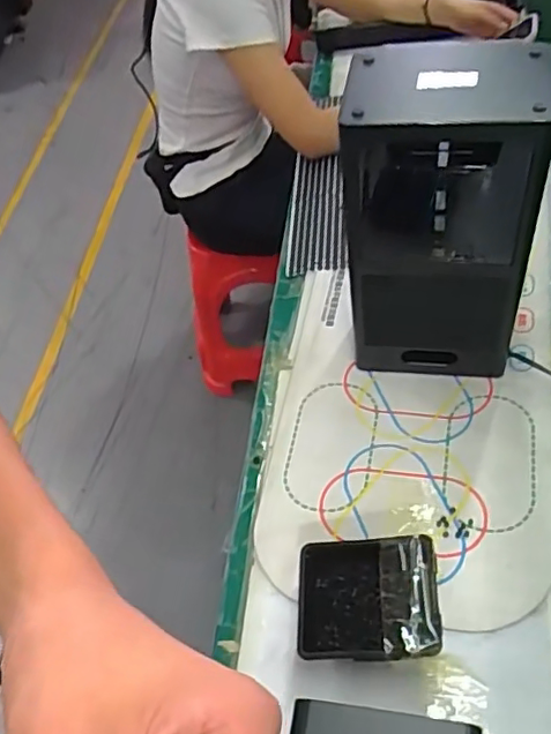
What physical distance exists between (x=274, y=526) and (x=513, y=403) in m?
0.34

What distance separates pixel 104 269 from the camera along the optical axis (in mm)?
2147

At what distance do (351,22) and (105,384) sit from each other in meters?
1.27

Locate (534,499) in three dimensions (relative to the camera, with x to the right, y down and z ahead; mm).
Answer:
(295, 151, 726)

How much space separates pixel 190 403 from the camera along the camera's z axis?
2046 mm

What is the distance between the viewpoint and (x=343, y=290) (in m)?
0.99

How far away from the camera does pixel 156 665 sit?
187mm

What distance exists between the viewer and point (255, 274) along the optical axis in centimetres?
156.1

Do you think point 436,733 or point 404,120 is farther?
point 404,120

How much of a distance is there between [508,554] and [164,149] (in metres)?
1.09

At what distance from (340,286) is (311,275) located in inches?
2.13

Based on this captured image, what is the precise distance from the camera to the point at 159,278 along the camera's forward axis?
212.5cm

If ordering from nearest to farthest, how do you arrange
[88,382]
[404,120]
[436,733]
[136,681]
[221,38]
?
[136,681]
[436,733]
[404,120]
[221,38]
[88,382]

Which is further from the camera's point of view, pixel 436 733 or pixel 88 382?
pixel 88 382

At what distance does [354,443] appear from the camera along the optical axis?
0.81 metres

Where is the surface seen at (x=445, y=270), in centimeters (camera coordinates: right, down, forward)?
(18.2, -10.2, 70.8)

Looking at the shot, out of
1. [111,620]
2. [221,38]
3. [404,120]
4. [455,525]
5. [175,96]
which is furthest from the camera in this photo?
[175,96]

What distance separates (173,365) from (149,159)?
74.9 cm

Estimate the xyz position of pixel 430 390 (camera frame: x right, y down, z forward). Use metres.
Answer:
(0.203, 0.032, 0.850)

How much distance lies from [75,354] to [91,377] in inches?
3.47

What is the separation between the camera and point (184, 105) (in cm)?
130.1

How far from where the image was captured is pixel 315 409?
85.8 cm
